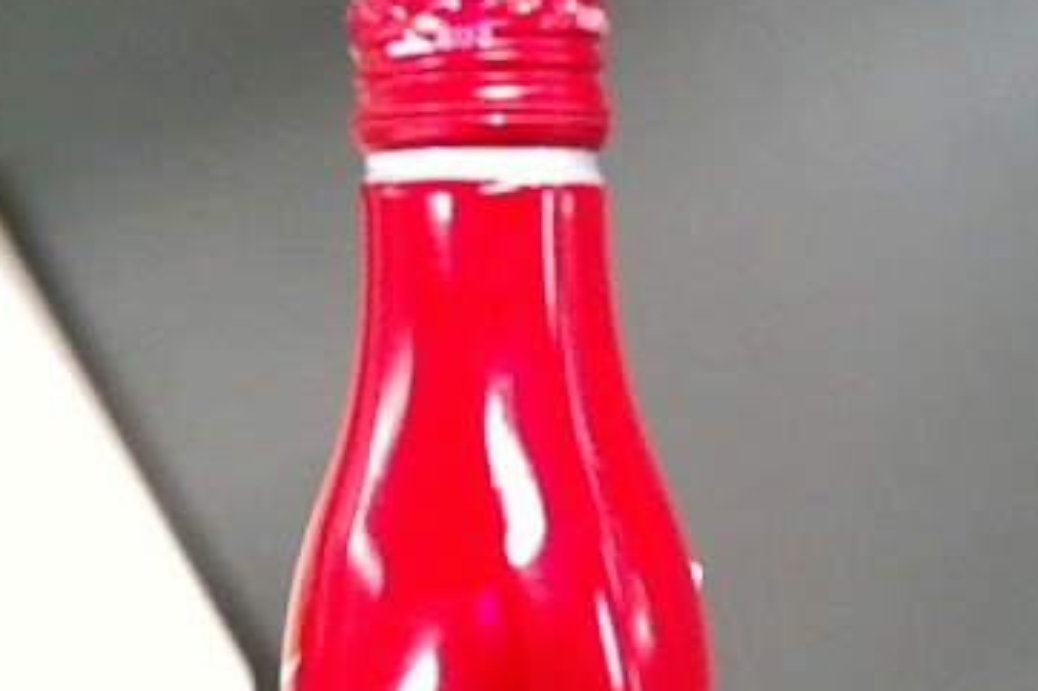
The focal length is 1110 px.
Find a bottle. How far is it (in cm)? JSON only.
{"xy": [491, 672], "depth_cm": 10.3}
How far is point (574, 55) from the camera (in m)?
0.11
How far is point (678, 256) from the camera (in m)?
0.41
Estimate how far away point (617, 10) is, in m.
0.40
